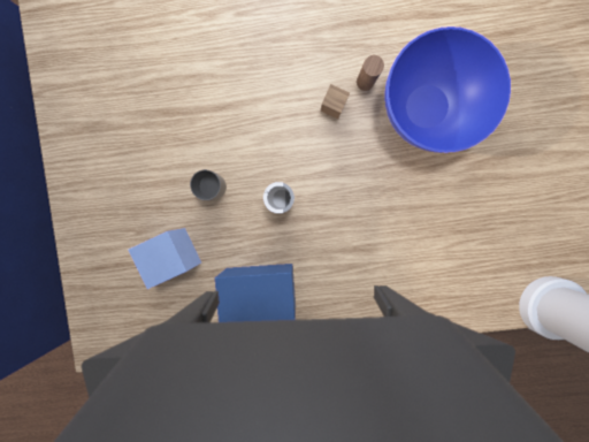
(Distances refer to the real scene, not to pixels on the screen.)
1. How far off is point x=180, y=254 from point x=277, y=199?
~158 mm
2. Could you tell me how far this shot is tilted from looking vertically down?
~3°
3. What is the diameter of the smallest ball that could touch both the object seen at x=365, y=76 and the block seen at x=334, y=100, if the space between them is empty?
~25 mm
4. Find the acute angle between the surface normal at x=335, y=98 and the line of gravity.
~0°
